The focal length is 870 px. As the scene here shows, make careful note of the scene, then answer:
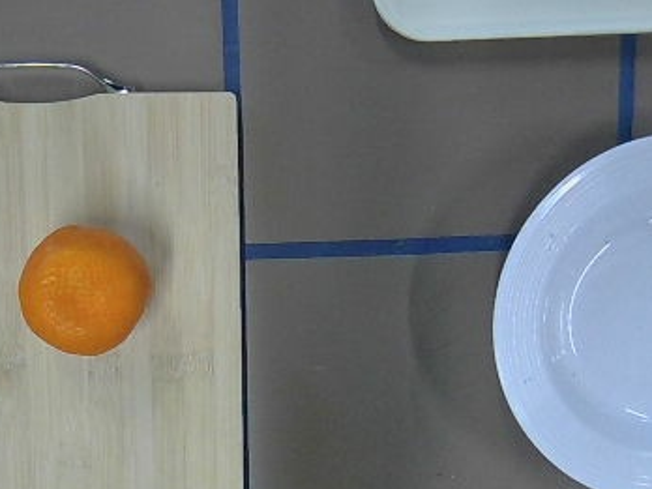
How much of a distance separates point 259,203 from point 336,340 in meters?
0.098

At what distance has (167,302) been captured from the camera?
52.1cm

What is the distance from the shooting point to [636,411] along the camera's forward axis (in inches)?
22.05

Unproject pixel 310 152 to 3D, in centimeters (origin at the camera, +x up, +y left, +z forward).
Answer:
(5.5, 1.0, 53.9)

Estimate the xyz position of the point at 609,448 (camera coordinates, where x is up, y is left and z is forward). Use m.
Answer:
(-0.125, -0.172, 0.542)

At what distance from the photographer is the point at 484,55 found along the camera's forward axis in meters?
0.551

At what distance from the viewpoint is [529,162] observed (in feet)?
1.831

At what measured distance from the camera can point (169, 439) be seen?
52.3 centimetres

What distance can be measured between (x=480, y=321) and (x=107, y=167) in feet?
0.818

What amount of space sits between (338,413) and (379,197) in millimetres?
137

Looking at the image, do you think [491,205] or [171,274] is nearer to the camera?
[171,274]

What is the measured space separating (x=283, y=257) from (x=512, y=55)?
18.4 cm

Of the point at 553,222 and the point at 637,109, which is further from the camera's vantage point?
the point at 637,109

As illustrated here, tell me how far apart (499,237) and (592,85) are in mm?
107

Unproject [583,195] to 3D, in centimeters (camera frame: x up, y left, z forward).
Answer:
(2.7, -14.8, 53.0)

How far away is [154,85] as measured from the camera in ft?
1.722

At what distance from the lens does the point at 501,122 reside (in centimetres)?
55.5

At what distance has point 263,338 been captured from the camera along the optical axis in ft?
1.766

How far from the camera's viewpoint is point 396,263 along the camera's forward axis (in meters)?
0.548

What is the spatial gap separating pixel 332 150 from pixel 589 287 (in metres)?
0.178
